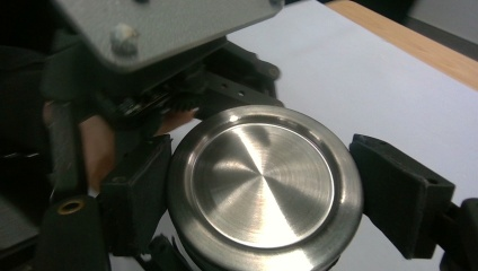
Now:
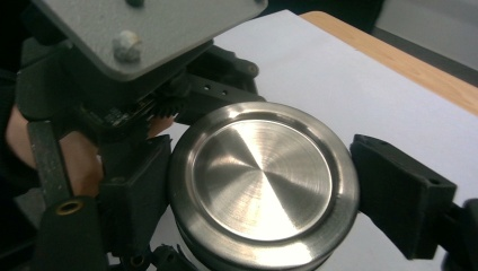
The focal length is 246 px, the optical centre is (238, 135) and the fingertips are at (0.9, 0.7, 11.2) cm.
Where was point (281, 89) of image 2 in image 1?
[304, 80]
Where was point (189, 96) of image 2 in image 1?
[205, 93]
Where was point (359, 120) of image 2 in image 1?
[386, 117]
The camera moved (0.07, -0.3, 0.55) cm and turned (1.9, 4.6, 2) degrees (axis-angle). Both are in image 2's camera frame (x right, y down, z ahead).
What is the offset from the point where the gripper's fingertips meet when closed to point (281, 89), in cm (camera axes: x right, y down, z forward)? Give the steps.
Same point in image 1: (304, 80)
Lens distortion: small
Corrected for the turn = (304, 80) rotated by (-1.9, -4.6, -2) degrees = (281, 88)
Shift in y = 88 − 89 = -1 px, too small to triangulate
Depth ≈ 36.3 cm
Right of the camera = (x − centre x) × depth ÷ focal length = (281 − 238) × 36.3 ÷ 246 = 6.3 cm
Down from the camera = (y − centre y) × depth ÷ focal length = (89 − 135) × 36.3 ÷ 246 = -6.8 cm
Offset = (right, down, depth) − fingertips = (6.3, -6.8, 36.3) − (0.9, 0.7, 11.2) = (5.4, -7.5, 25.1) cm
Would closing now pinch that exact spot? no
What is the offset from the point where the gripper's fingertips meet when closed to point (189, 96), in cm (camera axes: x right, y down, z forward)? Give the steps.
Same point in image 1: (205, 93)
Lens distortion: small
Corrected for the turn = (205, 93) rotated by (-1.9, -4.6, -2) degrees = (184, 102)
Shift in y = 102 − 96 = 6 px, too small to triangulate
Depth ≈ 13.2 cm
Right of the camera = (x − centre x) × depth ÷ focal length = (189 − 238) × 13.2 ÷ 246 = -2.6 cm
Down from the camera = (y − centre y) × depth ÷ focal length = (96 − 135) × 13.2 ÷ 246 = -2.1 cm
Offset = (right, down, depth) − fingertips = (-2.6, -2.1, 13.2) − (0.9, 0.7, 11.2) = (-3.5, -2.8, 2.0) cm
Would closing now pinch that exact spot? no
